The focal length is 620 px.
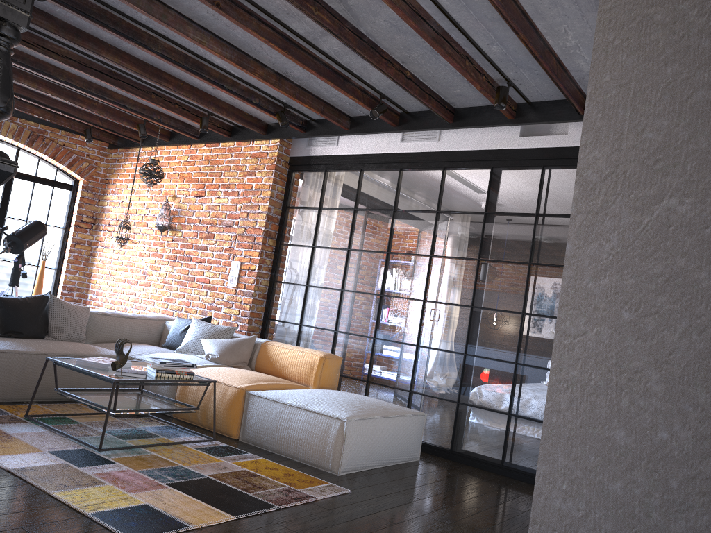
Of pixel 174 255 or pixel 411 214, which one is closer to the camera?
pixel 411 214

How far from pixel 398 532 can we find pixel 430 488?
95 cm

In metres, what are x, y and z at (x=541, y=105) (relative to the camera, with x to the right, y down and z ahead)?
(1.35, -1.20, 4.48)

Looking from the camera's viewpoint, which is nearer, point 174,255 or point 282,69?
point 282,69

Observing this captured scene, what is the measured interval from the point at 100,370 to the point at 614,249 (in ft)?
11.9

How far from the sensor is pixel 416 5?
3.38 metres

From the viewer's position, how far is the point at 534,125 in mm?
4807

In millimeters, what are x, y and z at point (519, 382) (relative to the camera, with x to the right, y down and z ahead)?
(1199, 818, 4514)

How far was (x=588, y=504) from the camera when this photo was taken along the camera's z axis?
0.59 m

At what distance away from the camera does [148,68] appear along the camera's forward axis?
16.4 feet

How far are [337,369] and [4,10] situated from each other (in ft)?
12.0

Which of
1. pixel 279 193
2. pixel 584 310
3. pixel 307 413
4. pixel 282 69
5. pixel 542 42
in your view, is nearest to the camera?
pixel 584 310

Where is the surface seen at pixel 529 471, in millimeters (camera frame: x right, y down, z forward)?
(1235, 1428, 4372)

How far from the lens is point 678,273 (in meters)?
0.58

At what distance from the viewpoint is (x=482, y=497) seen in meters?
3.77

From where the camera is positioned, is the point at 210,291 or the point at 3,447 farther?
the point at 210,291

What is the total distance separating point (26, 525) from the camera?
2.31 m

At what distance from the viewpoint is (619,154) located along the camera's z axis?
628 mm

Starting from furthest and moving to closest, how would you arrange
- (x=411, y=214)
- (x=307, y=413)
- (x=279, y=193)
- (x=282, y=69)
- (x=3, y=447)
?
(x=279, y=193), (x=411, y=214), (x=282, y=69), (x=307, y=413), (x=3, y=447)

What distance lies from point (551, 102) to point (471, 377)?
6.96ft

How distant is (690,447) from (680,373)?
0.21 feet

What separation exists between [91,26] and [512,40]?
2954 mm

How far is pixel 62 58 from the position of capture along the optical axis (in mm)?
4934
